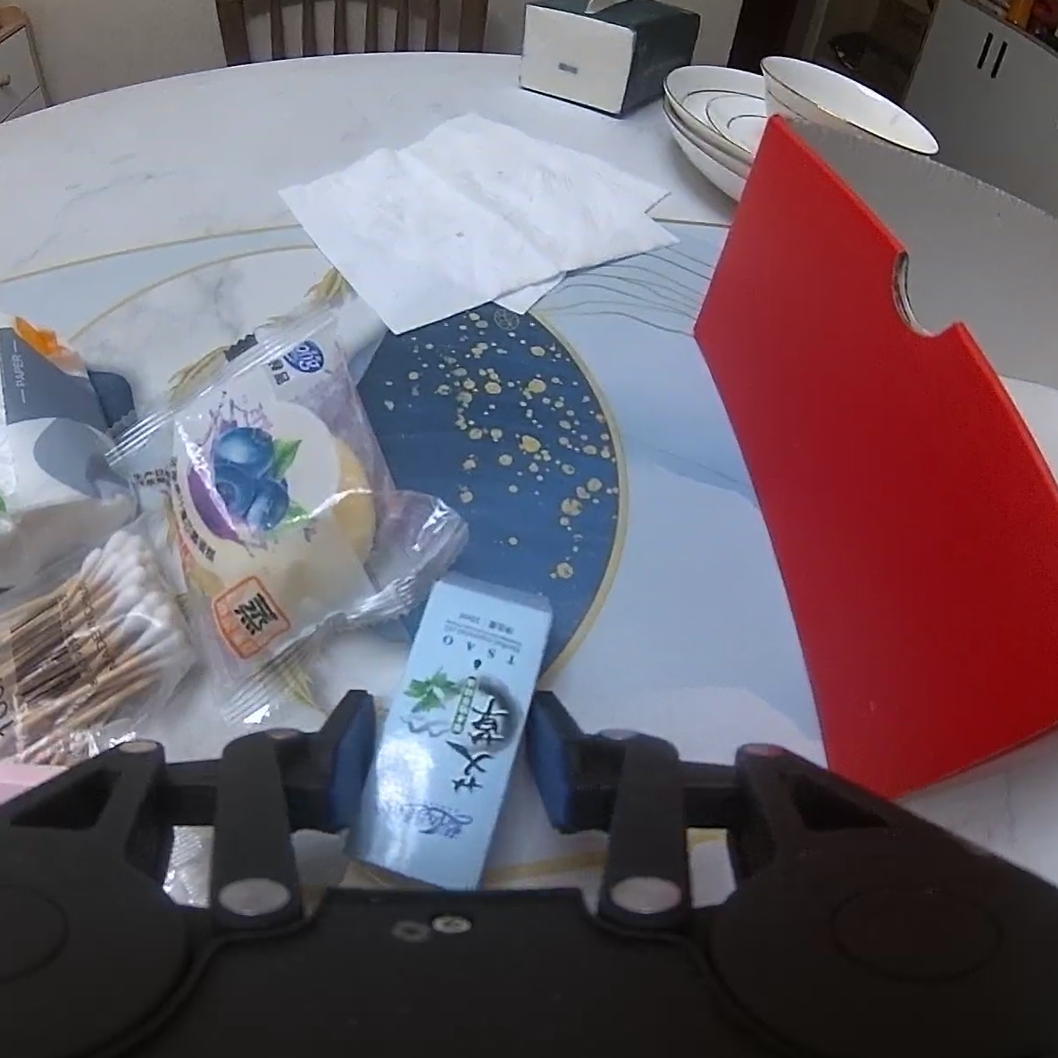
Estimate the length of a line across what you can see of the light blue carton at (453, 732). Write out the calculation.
Actual size ≈ 2.7 cm
Endpoints: (387, 715), (518, 749)
Size in pixels = √((518 − 387)² + (749 − 715)²) = 135 px
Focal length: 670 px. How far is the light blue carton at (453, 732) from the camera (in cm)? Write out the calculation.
Depth = focal length × actual size / size in pixels = 670 × 2.7 / 135 = 13.4 cm
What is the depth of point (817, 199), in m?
0.16
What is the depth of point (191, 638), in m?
0.17
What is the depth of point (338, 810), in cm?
9.9
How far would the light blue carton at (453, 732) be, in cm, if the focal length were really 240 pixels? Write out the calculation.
Depth = focal length × actual size / size in pixels = 240 × 2.7 / 135 = 4.8 cm
